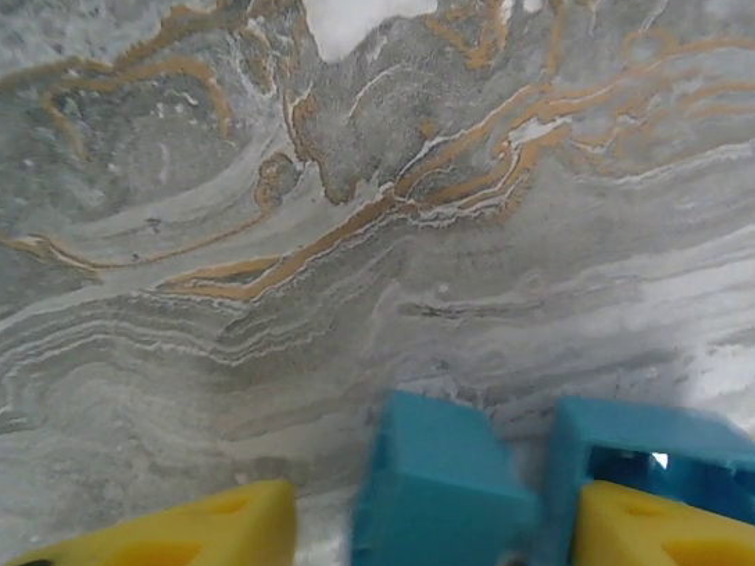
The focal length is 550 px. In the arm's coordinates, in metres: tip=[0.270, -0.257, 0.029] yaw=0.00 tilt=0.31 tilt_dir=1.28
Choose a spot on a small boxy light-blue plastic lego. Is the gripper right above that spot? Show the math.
Small boxy light-blue plastic lego: at (437, 494)
Where the gripper would land: (430, 512)
Gap right in the picture ≈ -0.001 m
Gap up in the picture ≈ 0.012 m
Picture right, in the arm's axes = (cos(yaw), sin(yaw)) = (cos(0.00), sin(0.00)) = (1.000, 0.000)
Picture up, in the arm's axes = (-sin(yaw), cos(yaw)) = (0.000, 1.000)
Move = gap right * picture right + gap up * picture up = -0.001 * (1.000, 0.000) + 0.012 * (0.000, 1.000) = (-0.001, 0.012) m
New position = tip + move = (0.270, -0.257) + (-0.001, 0.012) = (0.269, -0.245) m
Distance to move = sqrt((-0.001)^2 + 0.012^2) = 0.012 m
Lined up (within 0.02 m)? 0.012 < 0.02, so yes
